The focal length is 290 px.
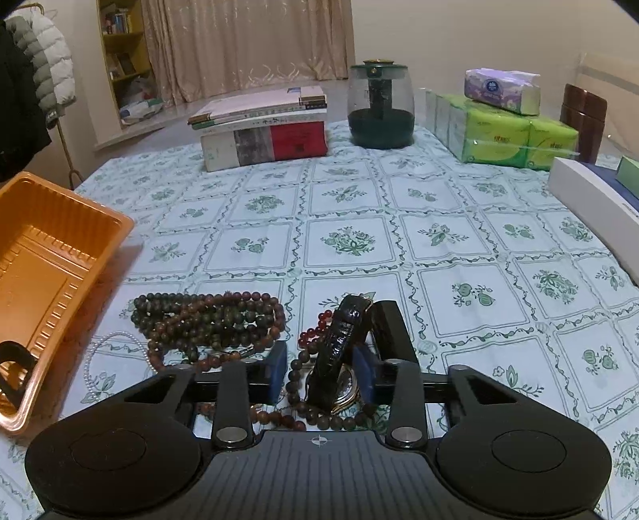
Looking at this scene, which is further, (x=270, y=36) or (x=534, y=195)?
(x=270, y=36)

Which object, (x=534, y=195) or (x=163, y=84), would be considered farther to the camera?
(x=163, y=84)

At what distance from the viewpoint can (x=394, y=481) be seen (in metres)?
0.04

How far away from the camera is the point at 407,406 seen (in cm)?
6.7

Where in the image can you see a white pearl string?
(100, 348)

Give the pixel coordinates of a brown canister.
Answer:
(583, 116)

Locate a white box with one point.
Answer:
[591, 204]

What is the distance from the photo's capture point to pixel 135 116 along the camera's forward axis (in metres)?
1.36

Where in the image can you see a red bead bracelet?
[316,330]

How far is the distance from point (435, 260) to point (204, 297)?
0.20m

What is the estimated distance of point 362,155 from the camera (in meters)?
0.44

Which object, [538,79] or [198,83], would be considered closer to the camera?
[538,79]

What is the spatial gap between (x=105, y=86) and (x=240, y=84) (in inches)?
35.14

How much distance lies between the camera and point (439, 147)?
0.46m

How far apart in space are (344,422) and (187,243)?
24.6 cm

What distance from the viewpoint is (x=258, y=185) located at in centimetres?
38.6

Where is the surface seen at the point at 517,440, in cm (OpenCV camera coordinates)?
(4.3, 3.5, 4.6)

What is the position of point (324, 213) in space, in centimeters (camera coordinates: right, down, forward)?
(0.5, -6.8, 31.6)

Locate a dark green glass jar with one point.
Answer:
(380, 108)

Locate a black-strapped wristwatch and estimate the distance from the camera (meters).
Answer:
(340, 340), 0.137 meters

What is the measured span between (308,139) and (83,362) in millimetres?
435

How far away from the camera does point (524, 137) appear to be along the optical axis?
14.40 inches

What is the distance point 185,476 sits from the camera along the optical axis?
0.04 m
